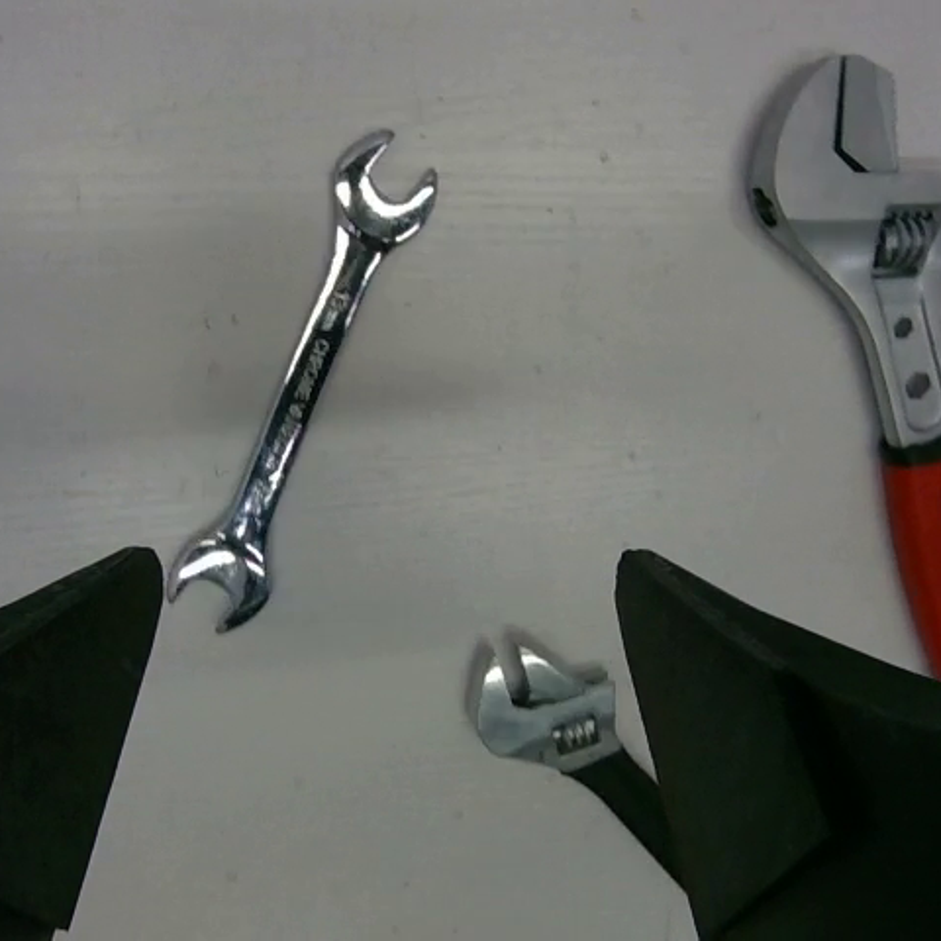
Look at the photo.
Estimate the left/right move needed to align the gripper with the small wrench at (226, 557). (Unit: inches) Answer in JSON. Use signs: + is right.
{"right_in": -2.1}
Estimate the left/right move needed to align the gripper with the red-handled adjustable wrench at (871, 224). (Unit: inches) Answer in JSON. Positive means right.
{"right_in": 5.5}
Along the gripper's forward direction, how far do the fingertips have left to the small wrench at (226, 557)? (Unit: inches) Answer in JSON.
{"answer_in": 2.1}
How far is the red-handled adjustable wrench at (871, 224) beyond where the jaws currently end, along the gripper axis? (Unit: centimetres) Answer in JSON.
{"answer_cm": 11.8}
